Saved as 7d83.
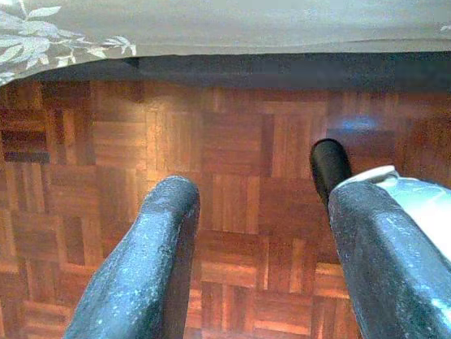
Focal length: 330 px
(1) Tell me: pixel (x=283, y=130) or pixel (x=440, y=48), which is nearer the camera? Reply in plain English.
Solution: Between pixel (x=283, y=130) and pixel (x=440, y=48), the one that comes first in depth is pixel (x=440, y=48).
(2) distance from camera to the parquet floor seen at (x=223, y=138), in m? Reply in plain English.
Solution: The parquet floor seen at (x=223, y=138) appears at a camera distance of 0.695 metres.
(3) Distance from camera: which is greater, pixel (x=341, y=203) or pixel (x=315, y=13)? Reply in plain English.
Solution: For pixel (x=341, y=203) versus pixel (x=315, y=13), the deeper object is pixel (x=315, y=13).
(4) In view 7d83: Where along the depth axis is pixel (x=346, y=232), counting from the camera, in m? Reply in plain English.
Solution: Pixel (x=346, y=232) lies at roughly 0.089 metres from the camera.
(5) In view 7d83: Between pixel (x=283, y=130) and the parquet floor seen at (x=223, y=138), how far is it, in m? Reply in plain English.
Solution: The estimated distance from pixel (x=283, y=130) to the parquet floor seen at (x=223, y=138) is 0.127 metres.
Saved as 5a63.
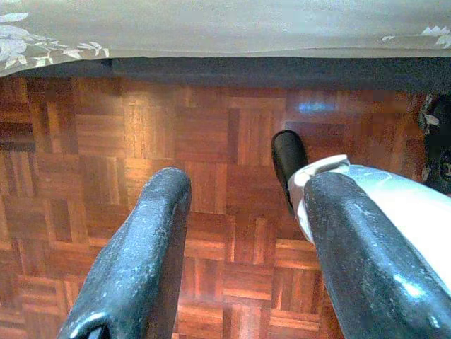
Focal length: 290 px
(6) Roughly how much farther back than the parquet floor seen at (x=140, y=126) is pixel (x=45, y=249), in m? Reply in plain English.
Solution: Measured from the camera, pixel (x=45, y=249) sits behind the parquet floor seen at (x=140, y=126) by 0.129 metres.
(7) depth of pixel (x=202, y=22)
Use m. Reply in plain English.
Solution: The z-distance from the camera to pixel (x=202, y=22) is 0.259 metres.
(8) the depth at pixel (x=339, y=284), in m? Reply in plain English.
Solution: The camera depth at pixel (x=339, y=284) is 0.075 metres.
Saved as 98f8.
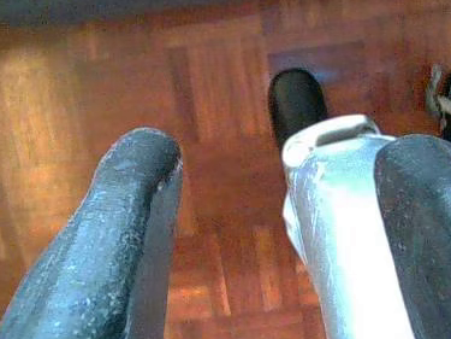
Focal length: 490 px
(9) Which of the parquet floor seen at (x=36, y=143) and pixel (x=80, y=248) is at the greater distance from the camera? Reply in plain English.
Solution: Of the parquet floor seen at (x=36, y=143) and pixel (x=80, y=248), the more remote from the camera is the parquet floor seen at (x=36, y=143).
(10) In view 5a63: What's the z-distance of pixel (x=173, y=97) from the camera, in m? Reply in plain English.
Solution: Pixel (x=173, y=97) sits 0.664 metres from the camera.
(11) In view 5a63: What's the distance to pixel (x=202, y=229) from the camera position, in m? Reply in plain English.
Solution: The z-distance from the camera to pixel (x=202, y=229) is 0.729 metres.
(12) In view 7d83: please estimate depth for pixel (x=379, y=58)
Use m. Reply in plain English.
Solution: Pixel (x=379, y=58) is at a depth of 0.364 metres.
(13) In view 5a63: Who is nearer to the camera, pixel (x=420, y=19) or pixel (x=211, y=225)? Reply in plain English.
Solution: Between pixel (x=420, y=19) and pixel (x=211, y=225), the one closer to the camera is pixel (x=420, y=19).
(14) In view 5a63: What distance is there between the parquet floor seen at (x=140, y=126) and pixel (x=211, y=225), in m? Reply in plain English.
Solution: The parquet floor seen at (x=140, y=126) and pixel (x=211, y=225) are 0.299 metres apart.
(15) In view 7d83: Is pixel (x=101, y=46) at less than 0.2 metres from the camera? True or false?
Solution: False
